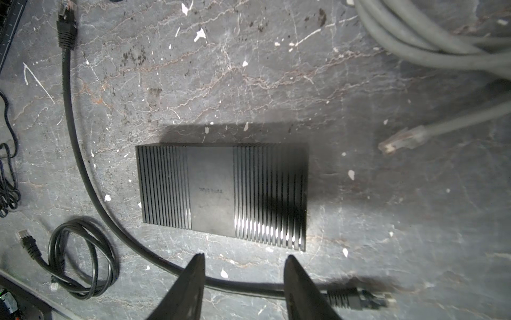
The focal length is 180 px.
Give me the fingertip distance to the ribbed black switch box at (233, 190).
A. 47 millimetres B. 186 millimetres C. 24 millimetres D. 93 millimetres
A.
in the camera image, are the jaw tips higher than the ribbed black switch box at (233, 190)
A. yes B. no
B.
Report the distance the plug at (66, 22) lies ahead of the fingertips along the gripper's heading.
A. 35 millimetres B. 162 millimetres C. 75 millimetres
B.
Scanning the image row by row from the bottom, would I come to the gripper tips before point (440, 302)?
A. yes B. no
B.
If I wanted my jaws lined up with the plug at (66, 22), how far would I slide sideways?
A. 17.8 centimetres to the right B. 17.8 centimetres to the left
B.
